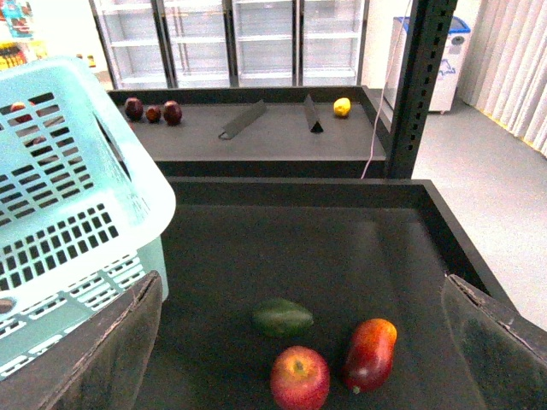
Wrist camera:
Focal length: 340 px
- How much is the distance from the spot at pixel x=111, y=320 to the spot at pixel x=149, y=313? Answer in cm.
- Roughly 1.4 centimeters in a straight line.
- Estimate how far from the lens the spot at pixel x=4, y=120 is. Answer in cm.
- Around 37.7 centimeters.
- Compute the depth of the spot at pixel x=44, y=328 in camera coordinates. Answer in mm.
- Roughly 269 millimeters from the viewpoint.
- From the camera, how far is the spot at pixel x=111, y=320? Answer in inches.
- That's 3.0 inches.
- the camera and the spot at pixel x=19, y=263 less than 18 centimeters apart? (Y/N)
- N
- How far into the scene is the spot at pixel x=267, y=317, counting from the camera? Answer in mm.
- The spot at pixel x=267, y=317 sits about 535 millimeters away.
